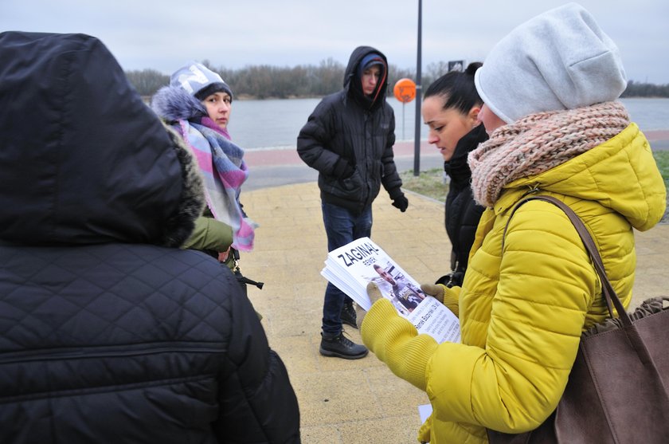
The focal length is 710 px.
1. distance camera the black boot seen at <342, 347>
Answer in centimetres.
About 351.8 cm
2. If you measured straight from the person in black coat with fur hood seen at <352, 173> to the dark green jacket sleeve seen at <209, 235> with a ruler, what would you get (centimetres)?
About 103.5 cm
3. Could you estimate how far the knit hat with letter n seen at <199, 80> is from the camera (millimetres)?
About 3056 mm
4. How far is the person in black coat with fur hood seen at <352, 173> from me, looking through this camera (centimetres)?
About 349.5 cm
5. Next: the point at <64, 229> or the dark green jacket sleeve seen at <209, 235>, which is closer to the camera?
The point at <64, 229>
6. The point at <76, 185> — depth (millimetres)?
About 1499 mm
